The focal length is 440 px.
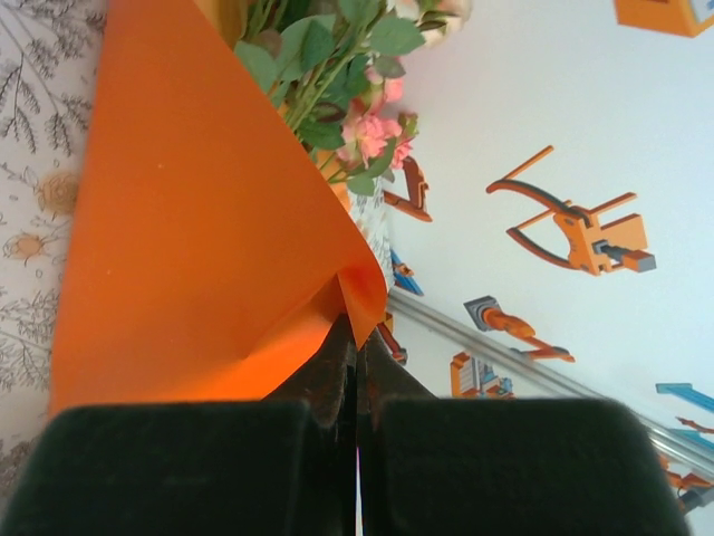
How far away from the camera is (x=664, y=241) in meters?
0.482

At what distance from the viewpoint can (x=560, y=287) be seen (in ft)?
2.127

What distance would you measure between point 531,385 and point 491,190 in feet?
1.611

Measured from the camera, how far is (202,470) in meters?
0.031

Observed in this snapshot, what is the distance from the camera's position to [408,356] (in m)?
0.942

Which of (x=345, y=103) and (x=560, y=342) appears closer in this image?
(x=345, y=103)

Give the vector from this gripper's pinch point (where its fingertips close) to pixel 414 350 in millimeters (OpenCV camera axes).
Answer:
(133, 157, 799)

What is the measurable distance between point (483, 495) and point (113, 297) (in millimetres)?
280

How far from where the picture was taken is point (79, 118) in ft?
0.832

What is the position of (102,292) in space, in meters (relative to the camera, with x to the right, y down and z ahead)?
(-0.154, 0.014, 0.267)

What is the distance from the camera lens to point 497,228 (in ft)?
2.046

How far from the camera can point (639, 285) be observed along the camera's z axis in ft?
1.815

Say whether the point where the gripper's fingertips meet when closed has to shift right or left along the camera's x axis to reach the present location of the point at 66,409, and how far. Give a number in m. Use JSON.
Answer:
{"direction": "left", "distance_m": 0.024}

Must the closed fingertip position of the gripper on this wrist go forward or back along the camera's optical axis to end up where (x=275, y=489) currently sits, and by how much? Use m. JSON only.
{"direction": "back", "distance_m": 0.115}

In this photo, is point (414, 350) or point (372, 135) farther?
point (414, 350)

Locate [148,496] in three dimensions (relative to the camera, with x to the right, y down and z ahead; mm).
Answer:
(-14, 16, 30)

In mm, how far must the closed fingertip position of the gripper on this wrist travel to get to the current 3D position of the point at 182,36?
174

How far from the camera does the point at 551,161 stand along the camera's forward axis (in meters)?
0.481

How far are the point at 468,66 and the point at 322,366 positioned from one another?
0.434m

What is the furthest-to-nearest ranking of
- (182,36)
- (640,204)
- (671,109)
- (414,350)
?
1. (414,350)
2. (640,204)
3. (671,109)
4. (182,36)

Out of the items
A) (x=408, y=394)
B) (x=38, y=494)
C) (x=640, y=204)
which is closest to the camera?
(x=38, y=494)

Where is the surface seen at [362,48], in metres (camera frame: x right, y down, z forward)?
(0.007, -0.160, 0.316)

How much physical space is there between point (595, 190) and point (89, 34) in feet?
1.574

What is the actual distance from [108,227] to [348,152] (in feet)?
0.768

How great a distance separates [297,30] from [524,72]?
0.807ft

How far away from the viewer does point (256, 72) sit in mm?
277

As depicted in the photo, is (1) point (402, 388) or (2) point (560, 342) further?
(2) point (560, 342)
